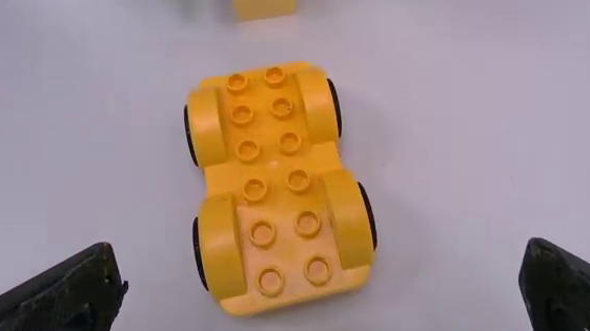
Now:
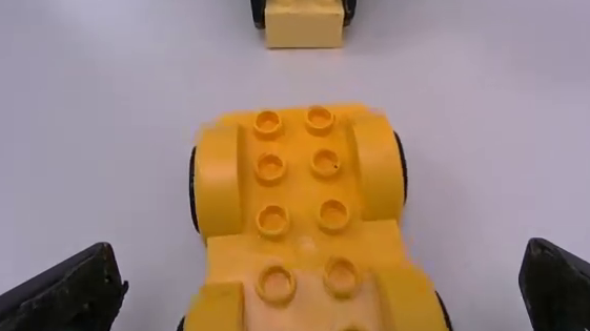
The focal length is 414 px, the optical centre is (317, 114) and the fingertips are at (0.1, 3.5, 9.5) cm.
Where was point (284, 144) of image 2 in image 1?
[250, 97]
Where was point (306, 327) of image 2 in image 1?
[276, 214]
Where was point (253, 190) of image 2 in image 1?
[232, 131]
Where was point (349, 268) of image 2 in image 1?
[302, 175]
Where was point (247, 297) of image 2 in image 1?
[237, 200]
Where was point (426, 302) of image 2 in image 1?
[349, 189]
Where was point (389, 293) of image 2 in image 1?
[326, 187]
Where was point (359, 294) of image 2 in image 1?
[310, 191]
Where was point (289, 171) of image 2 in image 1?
[256, 116]
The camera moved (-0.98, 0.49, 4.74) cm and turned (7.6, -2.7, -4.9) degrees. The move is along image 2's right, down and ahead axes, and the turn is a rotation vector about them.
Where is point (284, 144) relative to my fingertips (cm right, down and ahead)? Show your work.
In image 1: (250, 97)
Lens distortion: small
Corrected for the turn = (250, 97) rotated by (-7.6, 2.7, 4.9) degrees = (269, 147)
Parallax in x = 269 - 284 = -15 px
Pixels from centre = 269 - 317 = -48 px
Depth = (focal length * move right - pixels from centre * move ahead) / parallax = (414 * (-0.98) - (-48) * 4.74) / (-15) = (-405.72 - (-227.52)) / (-15) = -178.2 / (-15) = 11.9 cm
Right of the camera = (x - centre x) * depth / focal length = (284 - 317) * 11.9 / 414 = -0.9 cm
Down from the camera = (y - centre y) * depth / focal length = (144 - 114) * 11.9 / 414 = 0.9 cm
Offset = (right, down, depth) - fingertips = (-0.9, 0.9, 11.9) - (0.1, 3.5, 9.5) = (-1.0, -2.6, 2.4) cm
Between the fingers? no
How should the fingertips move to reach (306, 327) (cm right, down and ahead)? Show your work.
In image 1: (276, 214)
Lens distortion: small
Corrected for the turn = (276, 214) rotated by (-7.6, 2.7, 4.9) degrees = (283, 271)
Parallax in y = 271 - 327 = -56 px
Pixels from centre = 271 - 114 = 157 px
Depth = (focal length * move down - pixels from centre * move ahead) / parallax = (414 * 0.49 - 157 * 4.74) / (-56) = (202.86 - 744.18) / (-56) = -541.32 / (-56) = 9.7 cm
Right of the camera = (x - centre x) * depth / focal length = (306 - 317) * 9.7 / 414 = -0.3 cm
Down from the camera = (y - centre y) * depth / focal length = (327 - 114) * 9.7 / 414 = 5.0 cm
Offset = (right, down, depth) - fingertips = (-0.3, 5.0, 9.7) - (0.1, 3.5, 9.5) = (-0.4, 1.5, 0.2) cm
Between the fingers? maybe
